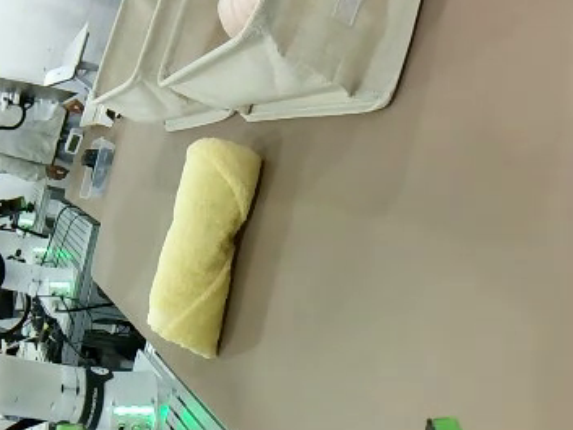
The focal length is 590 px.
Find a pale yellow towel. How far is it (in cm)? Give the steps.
Position in the image: (205, 249)
Edges: (178, 345), (227, 142)
Size in the image = sqrt((227 - 178)**2 + (345 - 142)**2) = 209 px
Physical size ~ 21.2 cm
Depth = focal length * physical size / size in the image = 590 * 21.2 / 209 = 59.8 cm
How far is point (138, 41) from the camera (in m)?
0.883
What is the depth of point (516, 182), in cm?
33.0
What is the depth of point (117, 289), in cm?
101.1
